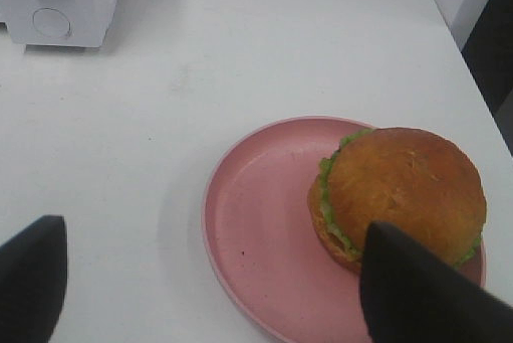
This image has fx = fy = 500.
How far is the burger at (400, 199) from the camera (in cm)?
33.2
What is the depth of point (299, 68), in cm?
52.9
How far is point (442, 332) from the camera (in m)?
0.087
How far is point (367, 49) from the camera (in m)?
0.553
